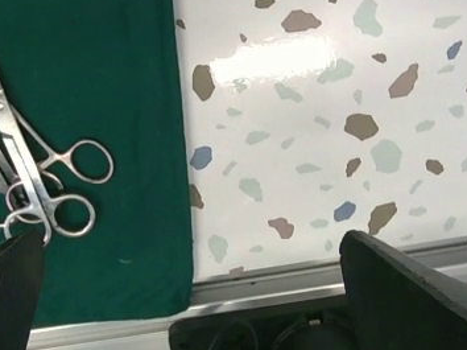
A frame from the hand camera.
> How far should I advance the hand so its fingertips are level with the scissors located at x=67, y=159 (cm)? No need to be exact. Number only.
12
> Looking at the image, how far left or right of the fingertips is the scissors located at x=67, y=159 (cm)? No need to be exact. Number only. Count right as positive.
-7
